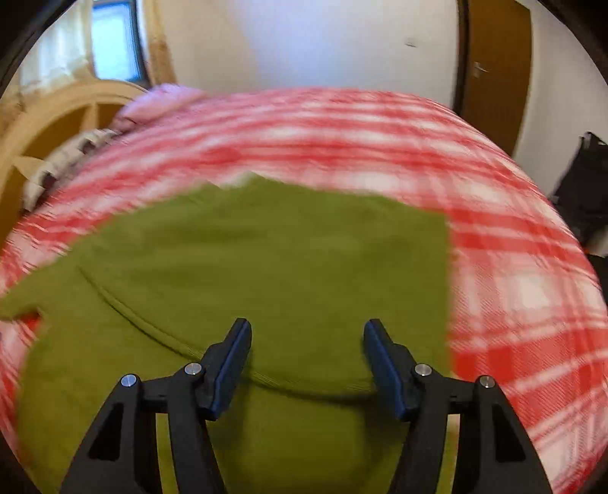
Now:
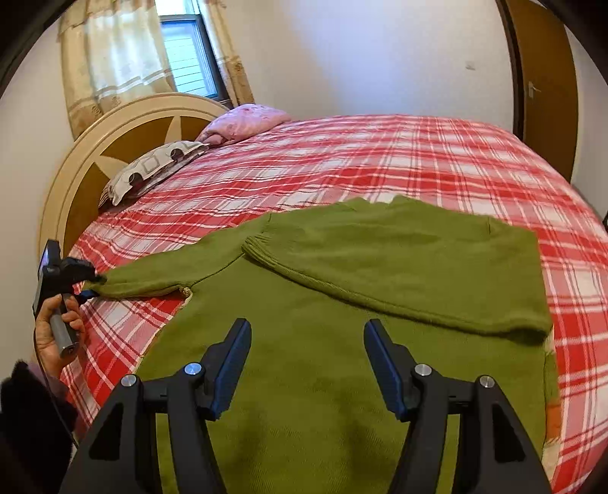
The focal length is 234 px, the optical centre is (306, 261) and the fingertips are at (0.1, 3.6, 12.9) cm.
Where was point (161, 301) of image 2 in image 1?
[32, 322]
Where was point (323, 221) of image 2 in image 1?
[152, 221]
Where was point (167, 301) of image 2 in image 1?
[35, 323]
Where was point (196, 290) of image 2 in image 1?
[48, 312]
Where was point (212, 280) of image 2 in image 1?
[57, 301]
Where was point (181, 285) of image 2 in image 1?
[39, 307]
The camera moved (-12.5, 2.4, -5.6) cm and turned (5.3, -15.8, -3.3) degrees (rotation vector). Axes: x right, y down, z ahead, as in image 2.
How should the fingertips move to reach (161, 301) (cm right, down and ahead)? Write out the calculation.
Same point in image 1: (32, 322)
Lens distortion: too large to triangulate
Depth ≈ 27.2 cm
Right of the camera ≈ -19.8 cm
Down from the camera ≈ 5.4 cm
Offset = (right, down, depth) - fingertips = (-19.8, 5.4, 27.2) - (0.1, 3.6, 12.9) = (-19.9, 1.8, 14.3) cm
Is that point where the fingertips would close? no
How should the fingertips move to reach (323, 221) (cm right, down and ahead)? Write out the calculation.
Same point in image 1: (152, 221)
Lens distortion: too large to triangulate
Depth ≈ 32.6 cm
Right of the camera = (x - centre x) · depth / focal length = (323 - 306) · 32.6 / 234 = 2.4 cm
Down from the camera = (y - centre y) · depth / focal length = (221 - 261) · 32.6 / 234 = -5.6 cm
Offset = (right, down, depth) - fingertips = (2.4, -5.6, 32.6) - (0.1, 3.6, 12.9) = (2.3, -9.2, 19.7) cm
Is that point where the fingertips would close? no
